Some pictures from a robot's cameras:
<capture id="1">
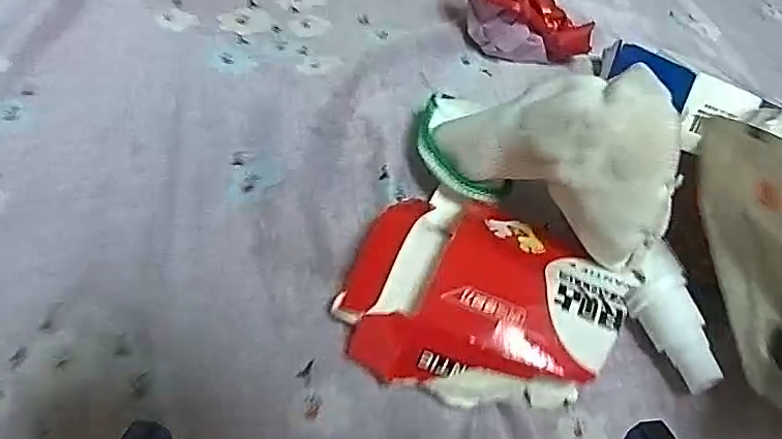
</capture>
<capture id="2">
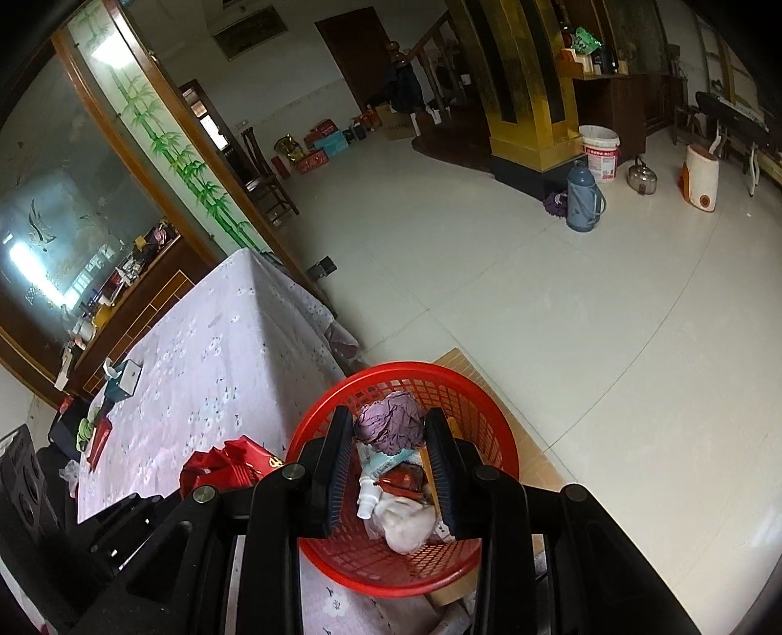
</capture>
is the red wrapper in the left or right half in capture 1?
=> right
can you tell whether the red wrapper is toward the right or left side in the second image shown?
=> left
